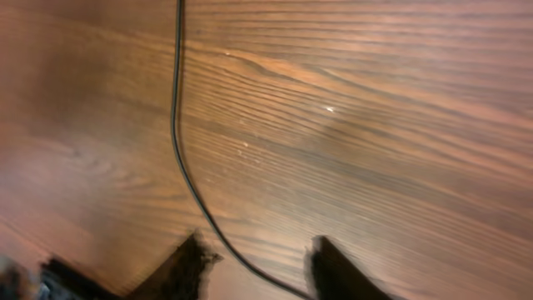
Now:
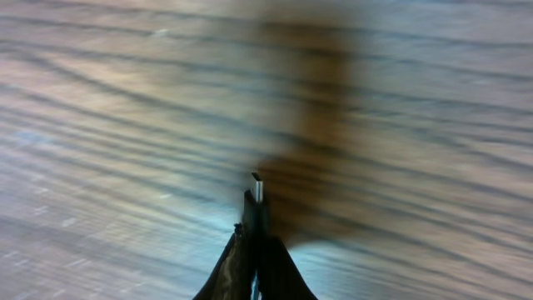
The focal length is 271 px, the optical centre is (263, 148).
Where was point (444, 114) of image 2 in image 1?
[511, 97]
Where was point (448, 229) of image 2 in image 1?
[513, 152]
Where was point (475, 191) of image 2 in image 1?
[528, 133]
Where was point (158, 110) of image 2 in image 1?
[374, 93]
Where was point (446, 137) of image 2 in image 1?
[512, 107]
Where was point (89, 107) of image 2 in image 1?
[340, 92]
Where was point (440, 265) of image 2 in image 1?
[509, 171]
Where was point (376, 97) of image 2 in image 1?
[478, 90]
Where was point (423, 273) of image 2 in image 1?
[499, 176]
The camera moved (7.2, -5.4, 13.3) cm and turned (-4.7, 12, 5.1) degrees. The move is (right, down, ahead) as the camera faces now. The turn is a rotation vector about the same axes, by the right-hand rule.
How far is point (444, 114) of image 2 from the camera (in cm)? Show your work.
In image 1: (511, 97)
Lens distortion: small
Without the rotation = (511, 97) rotated by (4.7, -12, -5.1) degrees = (421, 66)
Disparity in y = 66 - 114 = -48 px
Pixels from centre = 66 - 148 = -82 px
Depth = (focal length * move down - pixels from centre * move ahead) / disparity = (271 * (-5.4) - (-82) * 13.3) / (-48) = (-1463.4 - (-1090.6)) / (-48) = -372.8 / (-48) = 7.8 cm
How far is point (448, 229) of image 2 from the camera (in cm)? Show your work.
In image 1: (513, 152)
Lens distortion: small
Without the rotation = (513, 152) rotated by (4.7, -12, -5.1) degrees = (423, 114)
Disparity in y = 114 - 229 = -115 px
Pixels from centre = 114 - 148 = -34 px
Depth = (focal length * move down - pixels from centre * move ahead) / disparity = (271 * (-5.4) - (-34) * 13.3) / (-115) = (-1463.4 - (-452.2)) / (-115) = -1011.2 / (-115) = 8.8 cm
